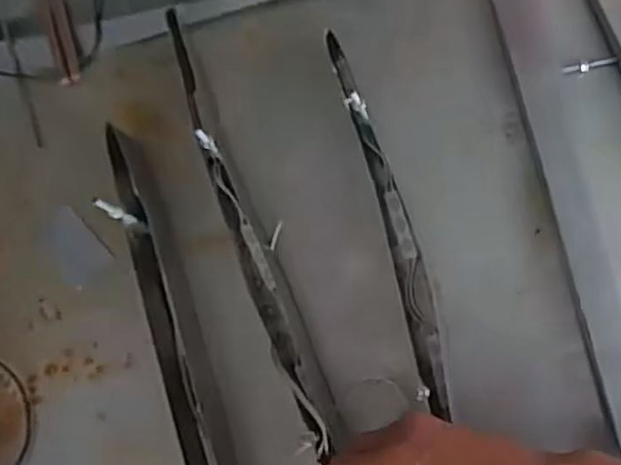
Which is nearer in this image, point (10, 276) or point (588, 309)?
point (588, 309)

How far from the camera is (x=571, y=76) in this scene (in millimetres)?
535

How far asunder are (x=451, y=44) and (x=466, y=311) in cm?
22.7

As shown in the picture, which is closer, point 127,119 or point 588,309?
point 588,309

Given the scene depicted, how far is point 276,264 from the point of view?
58.1 centimetres

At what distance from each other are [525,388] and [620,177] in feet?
0.63

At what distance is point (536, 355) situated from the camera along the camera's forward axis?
1.698 ft

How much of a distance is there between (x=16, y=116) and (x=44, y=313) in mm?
166

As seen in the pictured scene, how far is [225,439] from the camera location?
1.873ft

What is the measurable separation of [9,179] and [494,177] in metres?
0.41

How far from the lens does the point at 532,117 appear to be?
525mm

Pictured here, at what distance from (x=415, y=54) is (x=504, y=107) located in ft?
0.29

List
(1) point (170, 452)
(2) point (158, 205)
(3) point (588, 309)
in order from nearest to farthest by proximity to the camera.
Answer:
(3) point (588, 309) < (1) point (170, 452) < (2) point (158, 205)

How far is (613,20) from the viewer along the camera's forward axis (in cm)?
52.4

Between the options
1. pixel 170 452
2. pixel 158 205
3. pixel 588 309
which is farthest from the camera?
pixel 158 205

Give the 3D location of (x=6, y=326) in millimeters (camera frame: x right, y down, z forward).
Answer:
(-238, 80, 633)

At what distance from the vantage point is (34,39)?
2.181 feet

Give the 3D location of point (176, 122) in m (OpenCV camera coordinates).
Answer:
(-0.103, -0.089, 0.626)

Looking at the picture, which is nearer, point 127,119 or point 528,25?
point 528,25

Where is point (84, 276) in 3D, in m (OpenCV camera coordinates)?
(-0.177, 0.040, 0.626)

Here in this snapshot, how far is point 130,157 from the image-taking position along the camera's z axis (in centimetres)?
59.0

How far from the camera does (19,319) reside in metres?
0.63
